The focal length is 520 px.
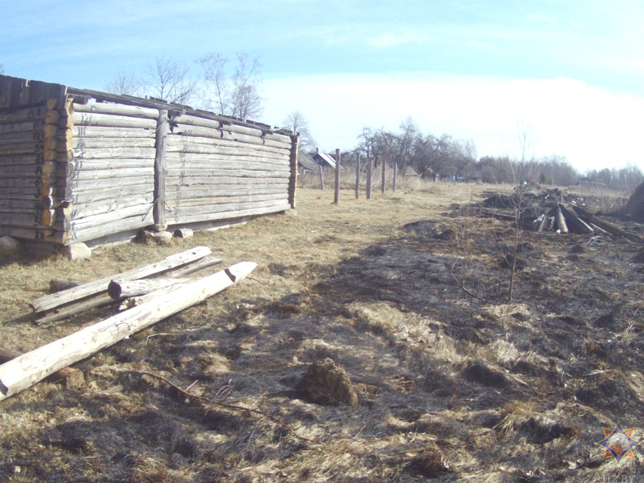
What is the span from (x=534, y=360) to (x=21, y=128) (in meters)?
7.80

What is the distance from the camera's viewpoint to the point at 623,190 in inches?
1064

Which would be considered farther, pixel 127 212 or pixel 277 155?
pixel 277 155

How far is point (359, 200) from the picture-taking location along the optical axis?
22.0m

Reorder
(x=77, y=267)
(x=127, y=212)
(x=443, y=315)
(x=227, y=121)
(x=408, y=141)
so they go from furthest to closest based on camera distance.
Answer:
(x=408, y=141)
(x=227, y=121)
(x=127, y=212)
(x=77, y=267)
(x=443, y=315)

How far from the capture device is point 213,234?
11.3 metres

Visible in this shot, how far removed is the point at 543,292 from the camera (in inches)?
288

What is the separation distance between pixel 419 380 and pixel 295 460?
1.69m

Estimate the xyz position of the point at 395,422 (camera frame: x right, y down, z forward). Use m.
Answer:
(0.52, 1.27, 3.68)

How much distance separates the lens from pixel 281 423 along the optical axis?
141 inches

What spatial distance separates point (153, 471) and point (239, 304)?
11.0ft

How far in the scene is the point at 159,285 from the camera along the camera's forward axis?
598cm

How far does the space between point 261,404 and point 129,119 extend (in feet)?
21.7

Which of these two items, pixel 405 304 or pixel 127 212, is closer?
pixel 405 304

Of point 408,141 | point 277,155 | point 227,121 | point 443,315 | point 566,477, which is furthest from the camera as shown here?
point 408,141

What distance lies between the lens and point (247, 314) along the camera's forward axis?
6.04 metres

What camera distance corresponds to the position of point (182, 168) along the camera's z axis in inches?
413

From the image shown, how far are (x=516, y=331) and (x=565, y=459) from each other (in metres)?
2.59

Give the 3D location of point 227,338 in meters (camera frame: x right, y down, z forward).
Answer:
(-0.98, 1.00, 5.43)

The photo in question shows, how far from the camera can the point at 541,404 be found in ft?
13.6

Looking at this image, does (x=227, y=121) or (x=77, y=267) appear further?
(x=227, y=121)

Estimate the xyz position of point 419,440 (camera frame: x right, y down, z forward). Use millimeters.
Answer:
(642, 1314, 3463)

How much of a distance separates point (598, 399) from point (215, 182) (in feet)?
29.3
